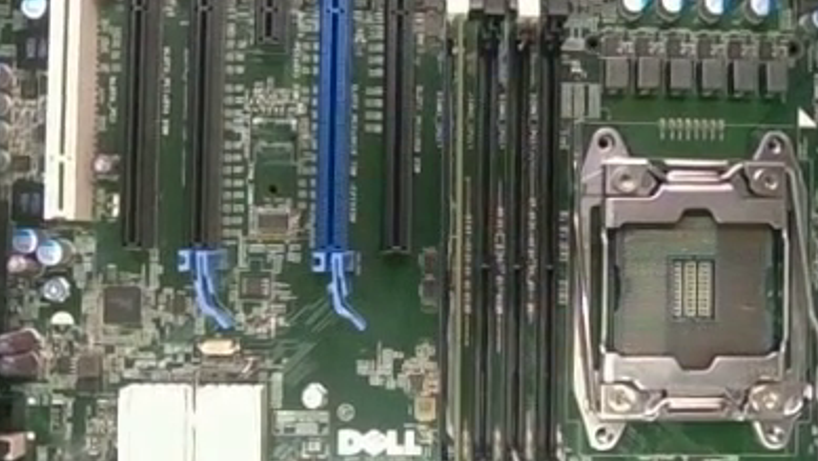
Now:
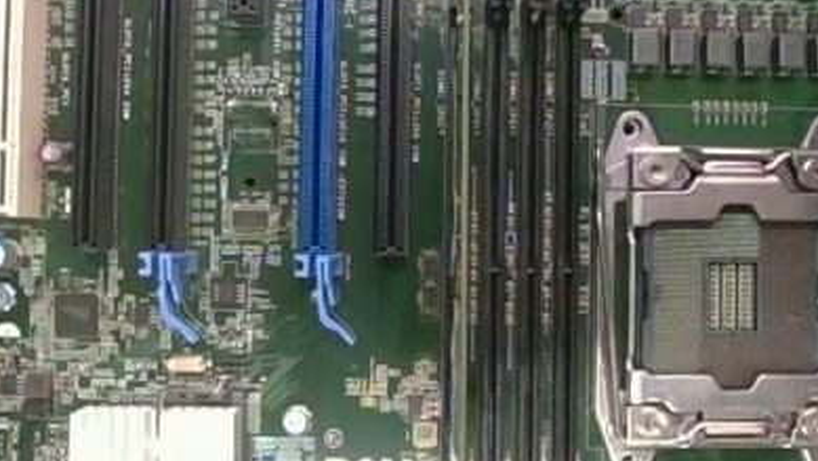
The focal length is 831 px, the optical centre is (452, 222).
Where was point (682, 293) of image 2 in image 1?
[648, 286]
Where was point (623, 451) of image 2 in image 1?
[598, 424]
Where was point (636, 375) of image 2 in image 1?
[608, 357]
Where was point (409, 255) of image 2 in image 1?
[411, 253]
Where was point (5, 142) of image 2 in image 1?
[63, 155]
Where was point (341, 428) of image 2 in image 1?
[352, 403]
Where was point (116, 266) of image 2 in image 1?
[157, 262]
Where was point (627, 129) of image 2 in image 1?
[602, 143]
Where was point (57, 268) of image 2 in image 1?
[105, 264]
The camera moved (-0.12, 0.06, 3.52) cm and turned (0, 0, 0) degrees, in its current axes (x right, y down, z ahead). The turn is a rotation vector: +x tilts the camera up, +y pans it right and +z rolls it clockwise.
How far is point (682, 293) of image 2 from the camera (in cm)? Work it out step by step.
In image 1: (648, 286)
Lens distortion: small
With the camera's turn undone = (648, 286) rotated by (0, 0, 0) degrees = (648, 286)
Disparity in x = 648 - 682 = -34 px
Pixels from centre = 648 - 452 = 196 px
Depth = (focal length · move right - pixels from centre · move ahead) / disparity = (831 · (-0.12) - 196 · 3.52) / (-34) = (-99.72 - 689.92) / (-34) = -789.64 / (-34) = 23.2 cm
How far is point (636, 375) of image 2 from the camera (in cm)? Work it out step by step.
In image 1: (608, 357)
Lens distortion: small
With the camera's turn undone = (608, 357) rotated by (0, 0, 0) degrees = (608, 357)
Disparity in x = 608 - 636 = -28 px
Pixels from centre = 608 - 452 = 156 px
Depth = (focal length · move right - pixels from centre · move ahead) / disparity = (831 · (-0.12) - 156 · 3.52) / (-28) = (-99.72 - 549.12) / (-28) = -648.84 / (-28) = 23.2 cm
